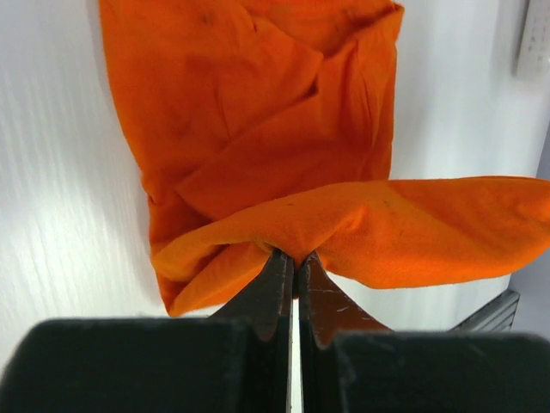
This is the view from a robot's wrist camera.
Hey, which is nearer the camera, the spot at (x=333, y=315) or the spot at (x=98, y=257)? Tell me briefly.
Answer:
Closer: the spot at (x=333, y=315)
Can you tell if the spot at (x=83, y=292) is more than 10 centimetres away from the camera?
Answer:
yes
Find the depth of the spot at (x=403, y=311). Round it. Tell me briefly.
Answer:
Estimated at 48 centimetres.
